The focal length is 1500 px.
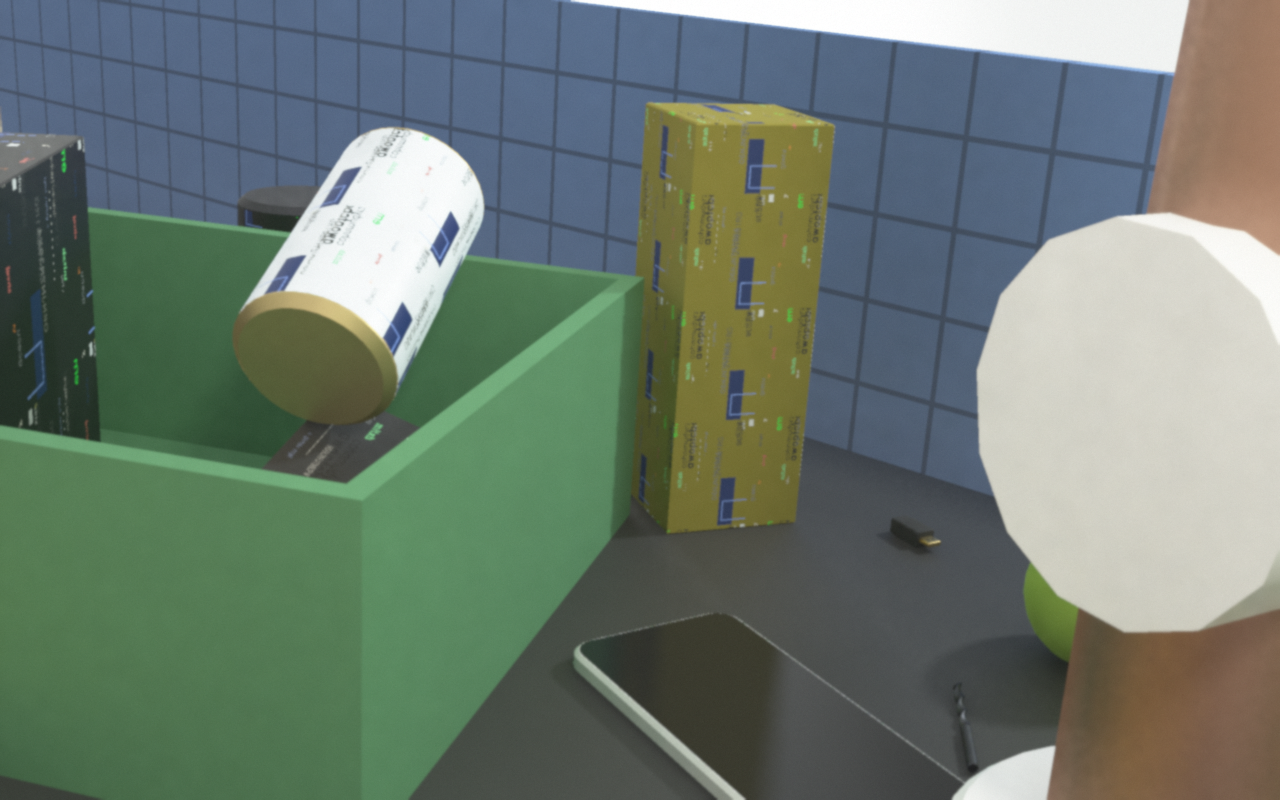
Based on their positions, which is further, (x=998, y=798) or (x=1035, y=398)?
(x=998, y=798)

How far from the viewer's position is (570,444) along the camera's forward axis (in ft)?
2.048

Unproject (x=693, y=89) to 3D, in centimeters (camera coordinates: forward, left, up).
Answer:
(105.3, -3.7, 21.7)

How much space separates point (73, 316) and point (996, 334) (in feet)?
1.493

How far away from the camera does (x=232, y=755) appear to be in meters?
0.468

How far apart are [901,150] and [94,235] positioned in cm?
48.9

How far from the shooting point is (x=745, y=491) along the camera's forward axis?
0.727 metres

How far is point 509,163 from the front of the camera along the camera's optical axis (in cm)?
118.4

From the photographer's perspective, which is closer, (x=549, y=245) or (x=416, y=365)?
(x=416, y=365)

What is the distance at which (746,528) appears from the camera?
2.407ft

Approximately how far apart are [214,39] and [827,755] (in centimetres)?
109.1

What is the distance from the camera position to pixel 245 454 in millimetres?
779

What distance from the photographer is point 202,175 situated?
4.780 ft

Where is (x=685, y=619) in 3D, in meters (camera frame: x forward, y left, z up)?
(0.618, -0.019, -0.090)

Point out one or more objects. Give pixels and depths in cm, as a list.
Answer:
- box (727, 310): 69.3 cm

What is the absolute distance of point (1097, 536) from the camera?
14.67 inches

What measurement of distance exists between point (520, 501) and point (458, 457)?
75mm

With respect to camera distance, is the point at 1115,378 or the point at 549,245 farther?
the point at 549,245
